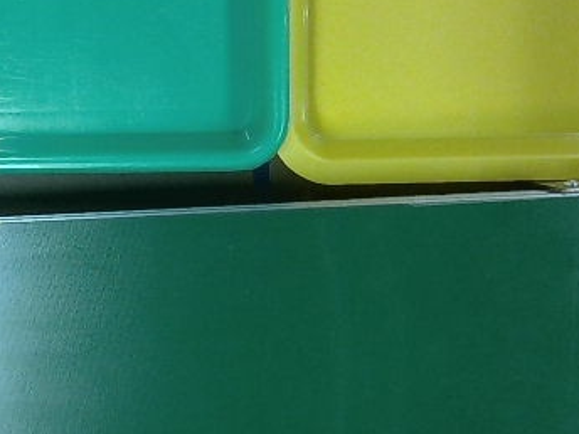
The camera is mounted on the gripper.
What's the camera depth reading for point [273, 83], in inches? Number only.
17.0
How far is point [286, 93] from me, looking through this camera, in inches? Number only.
17.1
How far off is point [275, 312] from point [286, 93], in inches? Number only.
4.7
